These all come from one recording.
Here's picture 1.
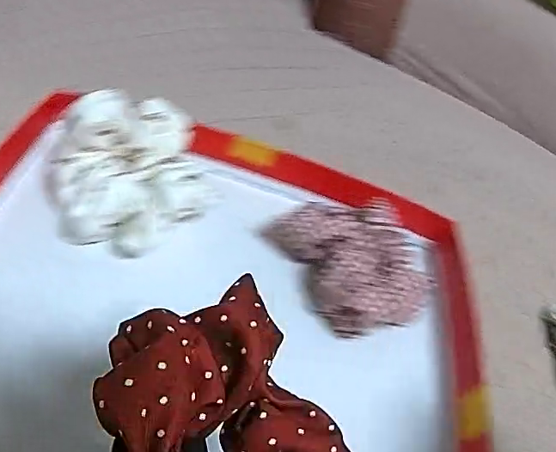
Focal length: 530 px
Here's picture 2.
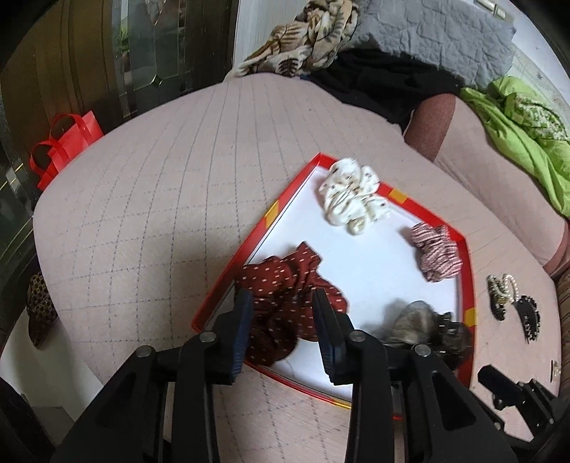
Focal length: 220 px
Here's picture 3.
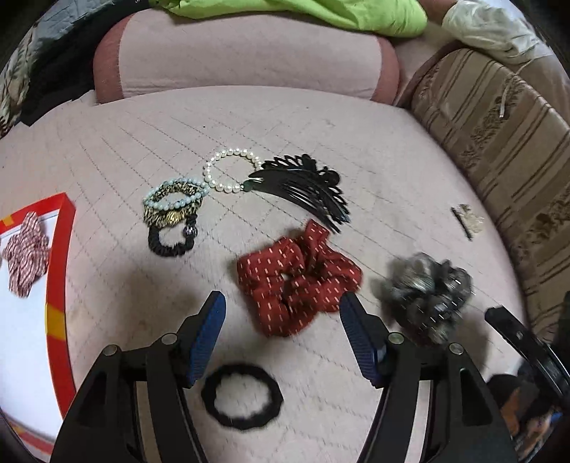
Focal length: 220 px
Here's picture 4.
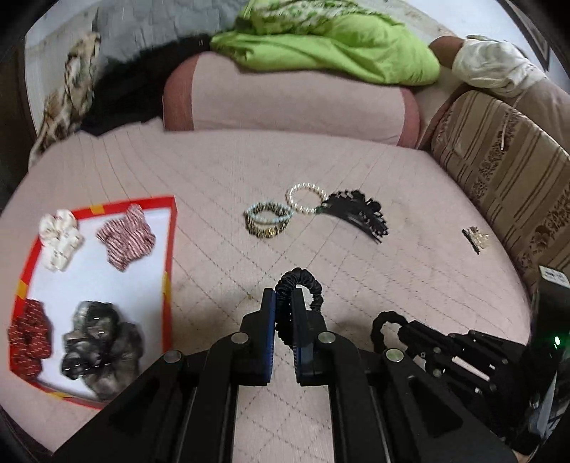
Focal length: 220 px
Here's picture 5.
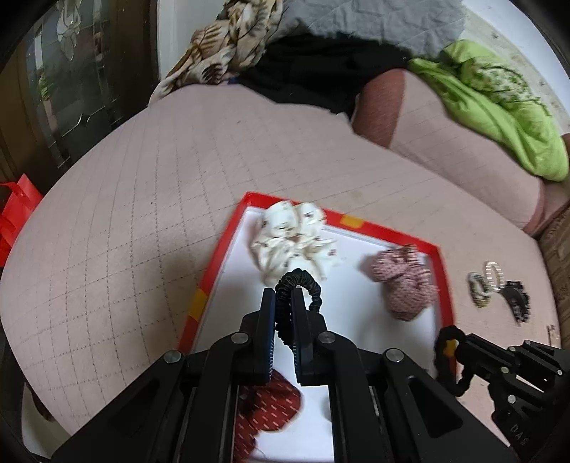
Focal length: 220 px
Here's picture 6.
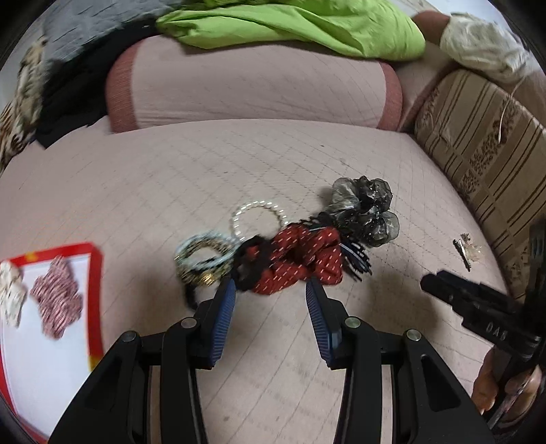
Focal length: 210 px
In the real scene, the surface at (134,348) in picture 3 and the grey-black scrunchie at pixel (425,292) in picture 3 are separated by 254 millimeters, point to point.
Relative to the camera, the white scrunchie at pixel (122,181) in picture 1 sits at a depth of 241 millimeters.
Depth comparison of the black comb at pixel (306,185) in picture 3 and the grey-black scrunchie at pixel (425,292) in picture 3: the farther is the black comb.
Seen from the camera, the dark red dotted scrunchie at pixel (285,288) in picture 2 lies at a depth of 156 millimeters.
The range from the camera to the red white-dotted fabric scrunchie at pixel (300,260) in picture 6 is 187 millimeters.
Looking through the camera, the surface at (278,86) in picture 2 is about 514 millimeters away.
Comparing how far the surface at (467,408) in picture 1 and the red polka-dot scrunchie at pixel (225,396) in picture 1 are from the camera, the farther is the surface at (467,408) in picture 1.
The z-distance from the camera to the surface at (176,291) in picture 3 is 161 millimeters.
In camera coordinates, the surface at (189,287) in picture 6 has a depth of 194 millimeters.
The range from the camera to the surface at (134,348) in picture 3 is 127 millimeters.
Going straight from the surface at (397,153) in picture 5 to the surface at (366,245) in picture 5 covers 368 millimeters.
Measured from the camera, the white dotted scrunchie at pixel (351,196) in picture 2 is 229 millimeters away.
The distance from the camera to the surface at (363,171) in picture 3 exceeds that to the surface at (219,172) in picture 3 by 52 millimeters.
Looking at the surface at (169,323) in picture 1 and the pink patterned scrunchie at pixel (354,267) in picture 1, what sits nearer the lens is the surface at (169,323) in picture 1.
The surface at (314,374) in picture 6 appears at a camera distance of 162 millimeters.
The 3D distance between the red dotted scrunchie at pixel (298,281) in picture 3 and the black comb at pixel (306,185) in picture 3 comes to 101 millimeters.
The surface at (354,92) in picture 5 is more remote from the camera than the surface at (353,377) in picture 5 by 400 millimeters.
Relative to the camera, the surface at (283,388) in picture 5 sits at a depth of 131 millimeters.
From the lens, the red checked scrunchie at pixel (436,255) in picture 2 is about 210 millimeters away.
